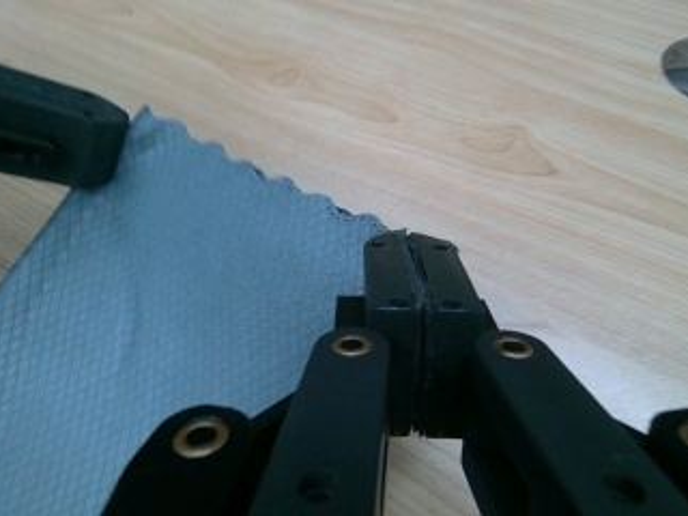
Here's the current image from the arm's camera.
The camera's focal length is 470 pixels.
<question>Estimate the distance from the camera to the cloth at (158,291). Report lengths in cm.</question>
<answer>About 13.9 cm.</answer>
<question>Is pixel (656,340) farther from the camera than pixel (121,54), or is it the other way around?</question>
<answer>Pixel (121,54).</answer>
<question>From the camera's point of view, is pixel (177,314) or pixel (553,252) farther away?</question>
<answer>Pixel (553,252).</answer>
